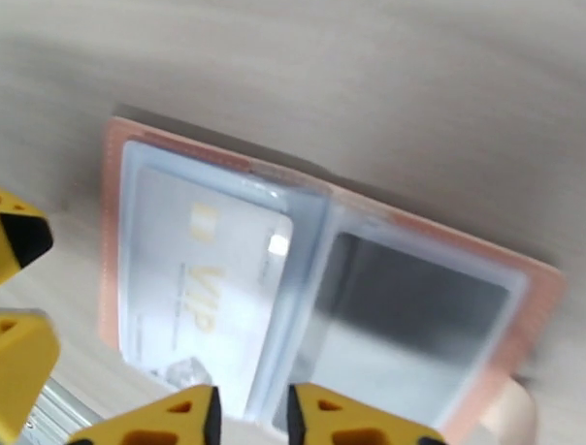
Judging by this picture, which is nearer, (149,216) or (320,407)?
(320,407)

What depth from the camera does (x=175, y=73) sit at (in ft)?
0.399

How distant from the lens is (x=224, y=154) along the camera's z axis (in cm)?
12.1

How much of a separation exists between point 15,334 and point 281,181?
89 mm

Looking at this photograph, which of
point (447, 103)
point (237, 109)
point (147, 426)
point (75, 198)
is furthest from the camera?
point (75, 198)

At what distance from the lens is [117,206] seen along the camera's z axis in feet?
0.479

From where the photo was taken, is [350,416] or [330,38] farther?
[330,38]

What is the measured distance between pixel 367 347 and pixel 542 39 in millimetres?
100

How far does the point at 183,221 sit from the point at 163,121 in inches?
1.39

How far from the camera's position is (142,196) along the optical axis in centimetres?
12.5

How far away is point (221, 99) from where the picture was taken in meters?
0.119

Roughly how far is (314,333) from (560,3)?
0.118 m

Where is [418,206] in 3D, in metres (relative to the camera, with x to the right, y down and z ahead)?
(0.034, -0.004, 0.108)

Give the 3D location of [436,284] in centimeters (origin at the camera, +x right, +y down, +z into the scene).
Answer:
(3.9, 1.7, 10.5)

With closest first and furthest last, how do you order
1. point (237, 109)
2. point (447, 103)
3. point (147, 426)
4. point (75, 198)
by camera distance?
1. point (147, 426)
2. point (447, 103)
3. point (237, 109)
4. point (75, 198)

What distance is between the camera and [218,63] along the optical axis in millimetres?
116

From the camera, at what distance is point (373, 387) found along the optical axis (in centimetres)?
11.9

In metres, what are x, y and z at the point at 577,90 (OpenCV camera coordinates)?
(0.077, -0.033, 0.082)

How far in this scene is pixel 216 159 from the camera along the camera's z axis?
0.121m

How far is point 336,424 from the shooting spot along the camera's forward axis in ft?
0.239

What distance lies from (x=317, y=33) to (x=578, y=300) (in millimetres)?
110

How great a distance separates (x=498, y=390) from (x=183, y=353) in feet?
0.365

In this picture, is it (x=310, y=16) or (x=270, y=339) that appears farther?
(x=270, y=339)
